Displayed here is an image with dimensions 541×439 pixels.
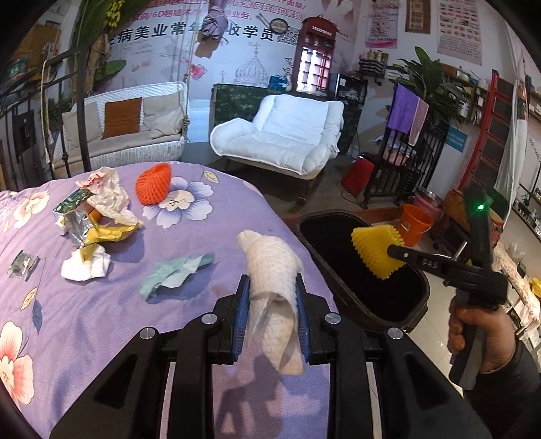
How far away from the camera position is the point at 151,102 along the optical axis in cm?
129.5

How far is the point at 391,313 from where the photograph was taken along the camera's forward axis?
1.319 feet

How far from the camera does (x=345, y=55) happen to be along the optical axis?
6.964 feet

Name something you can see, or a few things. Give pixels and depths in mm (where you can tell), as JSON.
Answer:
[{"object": "small clear packet", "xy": [22, 265]}, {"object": "black metal rack", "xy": [402, 159], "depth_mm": 1369}, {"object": "yellow net", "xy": [375, 248]}, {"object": "orange foam net", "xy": [154, 184]}, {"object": "wicker swing seat", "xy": [128, 128], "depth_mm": 1274}, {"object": "white armchair", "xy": [281, 135]}]

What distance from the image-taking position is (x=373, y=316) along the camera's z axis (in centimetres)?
25.0

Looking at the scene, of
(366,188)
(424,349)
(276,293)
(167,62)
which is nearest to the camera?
(276,293)

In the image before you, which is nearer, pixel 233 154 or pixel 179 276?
pixel 179 276

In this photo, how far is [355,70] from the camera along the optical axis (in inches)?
85.55

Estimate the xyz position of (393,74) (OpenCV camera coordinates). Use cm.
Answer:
(143.3, -179.2, 161.0)

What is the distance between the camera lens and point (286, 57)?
2013mm

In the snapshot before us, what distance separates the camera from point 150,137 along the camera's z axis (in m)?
1.14

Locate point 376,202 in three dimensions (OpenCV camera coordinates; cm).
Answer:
(91.0, -21.2, 162.9)

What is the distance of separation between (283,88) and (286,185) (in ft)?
4.80

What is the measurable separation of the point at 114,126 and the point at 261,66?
184.2cm

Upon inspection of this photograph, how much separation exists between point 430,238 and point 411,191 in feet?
1.66

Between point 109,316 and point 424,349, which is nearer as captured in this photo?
point 109,316

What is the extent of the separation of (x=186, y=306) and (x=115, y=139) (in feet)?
5.26

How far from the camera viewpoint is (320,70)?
2.19 metres
